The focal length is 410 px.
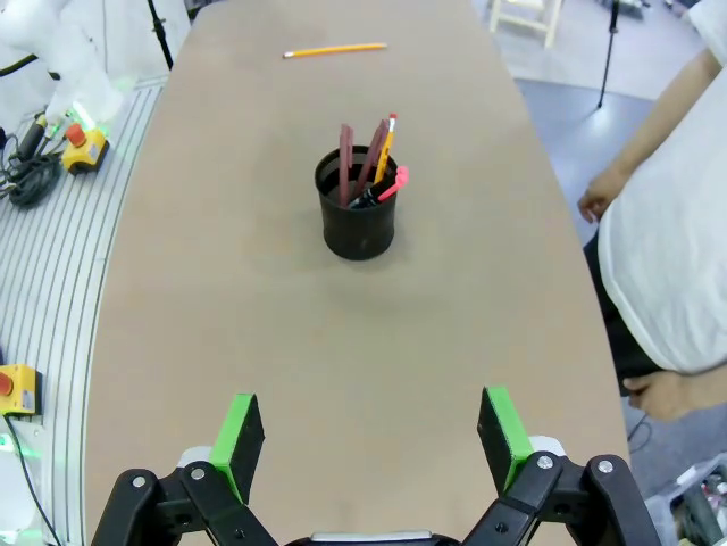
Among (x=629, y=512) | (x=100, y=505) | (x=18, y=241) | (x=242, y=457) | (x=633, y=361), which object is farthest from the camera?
(x=18, y=241)

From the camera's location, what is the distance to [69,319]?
572mm

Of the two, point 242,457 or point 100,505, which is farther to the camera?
point 100,505

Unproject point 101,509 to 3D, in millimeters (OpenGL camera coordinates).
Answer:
(-284, -244, -338)

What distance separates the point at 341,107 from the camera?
1.879ft

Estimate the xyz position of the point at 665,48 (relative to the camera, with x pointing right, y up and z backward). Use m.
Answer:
(2.603, 2.036, -2.447)

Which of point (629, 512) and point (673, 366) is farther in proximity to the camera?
point (673, 366)

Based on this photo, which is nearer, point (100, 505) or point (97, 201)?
point (100, 505)

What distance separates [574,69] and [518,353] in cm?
252.3

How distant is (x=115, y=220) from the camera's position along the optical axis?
65.4 cm

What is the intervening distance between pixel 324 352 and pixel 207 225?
22.0 cm

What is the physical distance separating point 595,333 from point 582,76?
242.4 centimetres

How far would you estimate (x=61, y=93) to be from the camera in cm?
63.8

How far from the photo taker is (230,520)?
0.080m

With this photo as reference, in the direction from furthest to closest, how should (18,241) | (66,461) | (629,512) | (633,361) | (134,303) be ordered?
(18,241), (633,361), (66,461), (134,303), (629,512)

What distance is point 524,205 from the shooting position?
498mm

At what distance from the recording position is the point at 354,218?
0.392 metres

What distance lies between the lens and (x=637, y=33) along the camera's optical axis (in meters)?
2.484

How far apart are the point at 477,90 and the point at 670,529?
142.3cm

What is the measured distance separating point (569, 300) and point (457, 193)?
0.627 ft

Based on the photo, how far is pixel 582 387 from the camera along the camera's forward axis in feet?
1.304

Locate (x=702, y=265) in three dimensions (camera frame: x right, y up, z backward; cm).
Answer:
(40.9, 2.3, -37.9)

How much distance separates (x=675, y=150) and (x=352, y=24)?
0.599 metres
